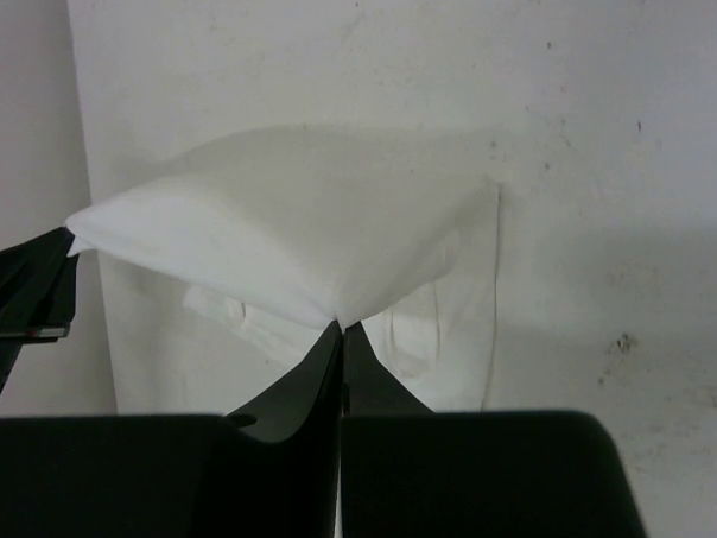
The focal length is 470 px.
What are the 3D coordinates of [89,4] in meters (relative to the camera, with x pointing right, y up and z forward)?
(-0.346, 0.341, 0.596)

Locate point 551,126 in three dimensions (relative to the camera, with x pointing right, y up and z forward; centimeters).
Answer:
(7.8, 5.7, 18.7)

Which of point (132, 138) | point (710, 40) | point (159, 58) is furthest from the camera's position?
point (132, 138)

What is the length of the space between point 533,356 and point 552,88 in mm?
112

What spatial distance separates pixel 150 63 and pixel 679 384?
51.6 cm

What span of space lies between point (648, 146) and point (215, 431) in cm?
18.0

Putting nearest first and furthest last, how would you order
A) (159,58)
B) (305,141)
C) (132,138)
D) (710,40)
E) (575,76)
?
(710,40) < (575,76) < (305,141) < (159,58) < (132,138)

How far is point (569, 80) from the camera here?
179mm

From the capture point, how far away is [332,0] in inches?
10.63

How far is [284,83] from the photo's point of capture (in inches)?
12.33

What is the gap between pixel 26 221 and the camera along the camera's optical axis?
0.688 m

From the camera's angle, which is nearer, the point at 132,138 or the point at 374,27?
the point at 374,27

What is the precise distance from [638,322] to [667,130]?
0.226 feet

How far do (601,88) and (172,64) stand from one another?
15.58 inches

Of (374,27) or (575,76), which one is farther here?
(374,27)

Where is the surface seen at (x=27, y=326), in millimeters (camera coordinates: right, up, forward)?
(-256, -44, 359)

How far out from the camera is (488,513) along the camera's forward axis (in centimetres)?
2.9

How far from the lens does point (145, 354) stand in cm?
59.6

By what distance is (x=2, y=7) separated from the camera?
66.4cm

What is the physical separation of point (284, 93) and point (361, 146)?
86 millimetres

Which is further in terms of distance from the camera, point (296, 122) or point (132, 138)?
point (132, 138)

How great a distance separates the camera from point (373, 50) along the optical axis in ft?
0.825

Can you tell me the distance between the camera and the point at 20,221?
683 millimetres
